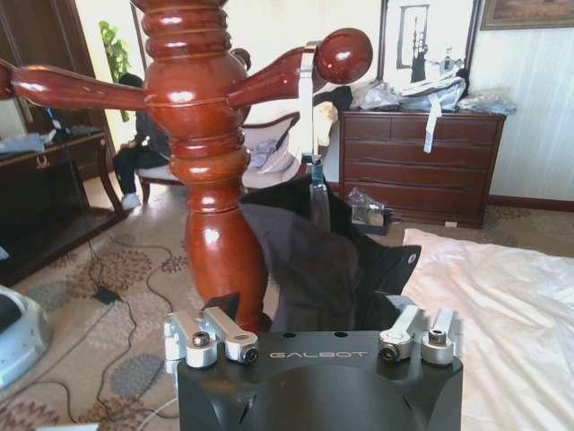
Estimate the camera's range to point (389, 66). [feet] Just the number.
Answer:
9.6
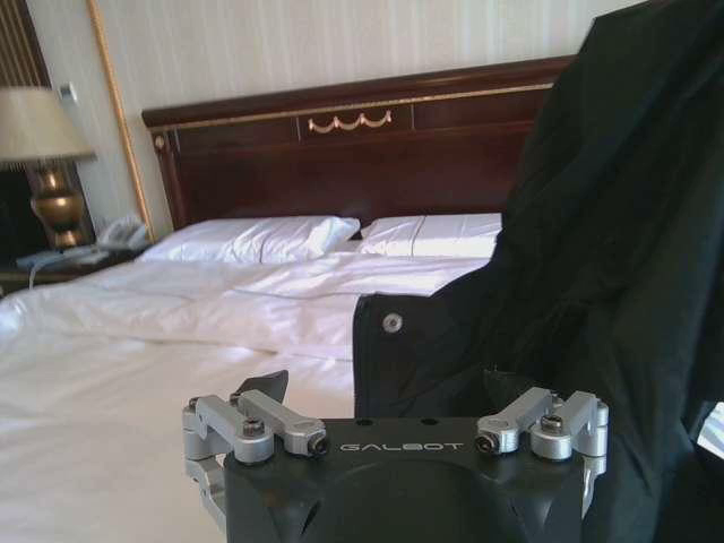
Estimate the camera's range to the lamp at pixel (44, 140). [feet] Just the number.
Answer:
6.4
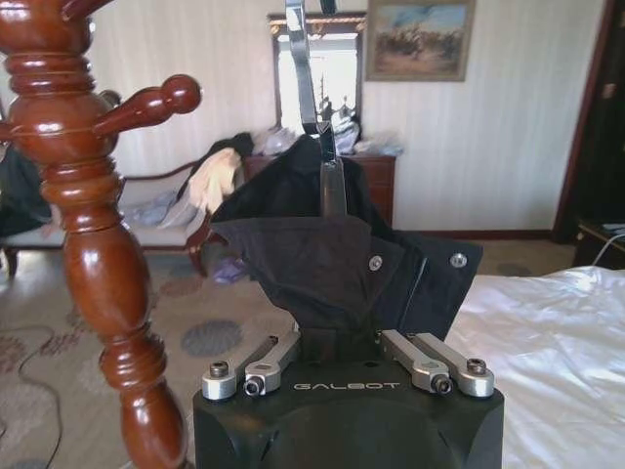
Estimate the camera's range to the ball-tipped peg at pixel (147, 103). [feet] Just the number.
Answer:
1.0
